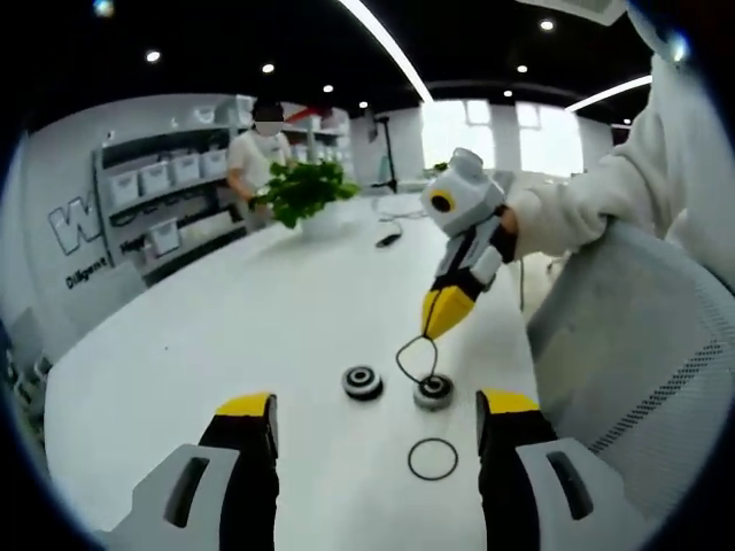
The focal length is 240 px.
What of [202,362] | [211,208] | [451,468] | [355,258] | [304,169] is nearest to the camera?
[451,468]

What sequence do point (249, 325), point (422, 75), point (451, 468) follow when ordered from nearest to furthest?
point (451, 468)
point (249, 325)
point (422, 75)

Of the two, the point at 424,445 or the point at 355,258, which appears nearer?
the point at 424,445

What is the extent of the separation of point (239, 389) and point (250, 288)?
1.104 feet

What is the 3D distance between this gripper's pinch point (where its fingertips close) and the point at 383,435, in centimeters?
12.0

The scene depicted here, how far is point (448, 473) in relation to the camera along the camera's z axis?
154mm

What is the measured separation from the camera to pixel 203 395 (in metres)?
0.247

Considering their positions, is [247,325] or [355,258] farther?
[355,258]

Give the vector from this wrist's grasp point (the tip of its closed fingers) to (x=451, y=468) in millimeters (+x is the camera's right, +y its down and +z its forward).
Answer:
(63, 98, 42)

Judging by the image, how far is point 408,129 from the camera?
182.14 inches

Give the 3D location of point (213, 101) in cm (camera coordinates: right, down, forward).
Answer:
(-204.2, -232.7, 197.0)

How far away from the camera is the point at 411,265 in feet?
1.809

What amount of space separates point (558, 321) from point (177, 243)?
8.439 feet

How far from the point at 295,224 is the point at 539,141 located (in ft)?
18.188

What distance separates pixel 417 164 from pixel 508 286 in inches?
206.84

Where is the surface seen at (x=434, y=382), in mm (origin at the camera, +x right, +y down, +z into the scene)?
(62, 100, 229)

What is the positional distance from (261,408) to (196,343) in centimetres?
38.3

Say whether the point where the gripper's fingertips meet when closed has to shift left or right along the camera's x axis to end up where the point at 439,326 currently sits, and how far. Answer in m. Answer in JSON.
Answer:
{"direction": "right", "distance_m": 0.052}

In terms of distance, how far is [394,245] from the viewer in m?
0.699

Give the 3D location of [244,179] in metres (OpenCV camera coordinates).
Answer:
(-0.777, -0.628, 1.240)

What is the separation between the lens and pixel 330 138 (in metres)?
3.773

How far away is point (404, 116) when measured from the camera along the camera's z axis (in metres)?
4.520

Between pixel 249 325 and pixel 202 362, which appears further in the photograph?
pixel 249 325

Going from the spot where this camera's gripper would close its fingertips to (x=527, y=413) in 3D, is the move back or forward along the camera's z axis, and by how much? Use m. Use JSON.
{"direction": "back", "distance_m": 0.040}

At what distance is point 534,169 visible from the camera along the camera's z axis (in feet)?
13.229

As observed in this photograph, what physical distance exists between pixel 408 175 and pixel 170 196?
462.5cm

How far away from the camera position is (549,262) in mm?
2186
